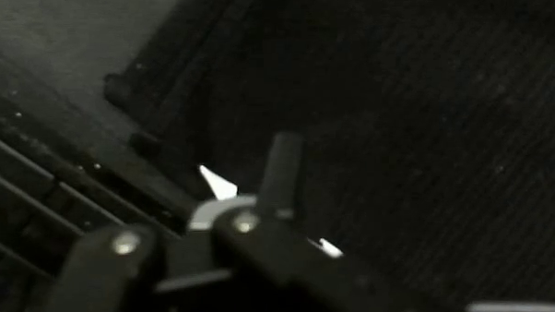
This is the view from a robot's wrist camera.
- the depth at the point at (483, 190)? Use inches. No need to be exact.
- Around 12 in.
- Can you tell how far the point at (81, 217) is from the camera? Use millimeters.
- Around 267 mm.
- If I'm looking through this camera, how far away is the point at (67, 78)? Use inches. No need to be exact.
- Around 12 in.
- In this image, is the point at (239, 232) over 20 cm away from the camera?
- No.
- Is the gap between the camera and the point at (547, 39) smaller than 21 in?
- Yes.
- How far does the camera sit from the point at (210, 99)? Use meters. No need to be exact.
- Around 0.30 m.
